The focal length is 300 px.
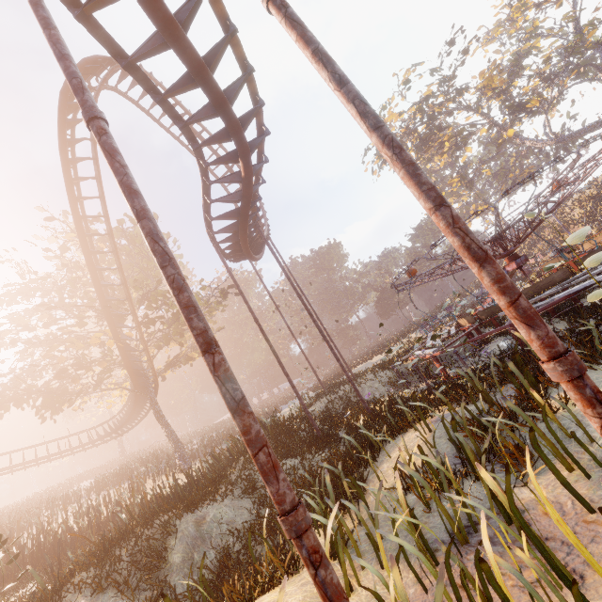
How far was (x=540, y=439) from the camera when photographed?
4.66 m

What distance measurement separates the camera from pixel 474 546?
336 centimetres

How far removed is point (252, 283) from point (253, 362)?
20.3 metres

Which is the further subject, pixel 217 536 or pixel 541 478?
pixel 217 536

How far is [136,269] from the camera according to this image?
75.1 ft

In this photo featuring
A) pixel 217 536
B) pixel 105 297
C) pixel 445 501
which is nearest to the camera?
pixel 445 501

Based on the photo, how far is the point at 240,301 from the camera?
7438 centimetres

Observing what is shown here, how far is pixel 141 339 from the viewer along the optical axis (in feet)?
60.4

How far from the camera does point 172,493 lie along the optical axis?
12.6m

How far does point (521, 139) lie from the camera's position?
36.6m

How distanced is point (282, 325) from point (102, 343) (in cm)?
6054

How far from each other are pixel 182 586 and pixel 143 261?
819 inches

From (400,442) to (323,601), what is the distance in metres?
6.23

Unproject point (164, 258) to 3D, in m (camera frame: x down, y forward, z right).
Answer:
(-0.36, 2.55, -1.16)

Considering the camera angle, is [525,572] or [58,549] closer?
[525,572]

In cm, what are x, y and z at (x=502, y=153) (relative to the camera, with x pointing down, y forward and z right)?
(-2659, 5438, 3645)

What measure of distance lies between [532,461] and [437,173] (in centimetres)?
6982

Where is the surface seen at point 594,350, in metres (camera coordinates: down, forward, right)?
(0.96, 5.84, 5.70)

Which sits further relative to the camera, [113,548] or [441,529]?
[113,548]

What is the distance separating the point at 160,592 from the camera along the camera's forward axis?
6.38 metres

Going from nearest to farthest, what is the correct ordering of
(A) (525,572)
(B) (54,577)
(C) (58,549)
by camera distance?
(A) (525,572)
(B) (54,577)
(C) (58,549)

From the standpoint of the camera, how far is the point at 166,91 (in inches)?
253

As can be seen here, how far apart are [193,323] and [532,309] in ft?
8.05
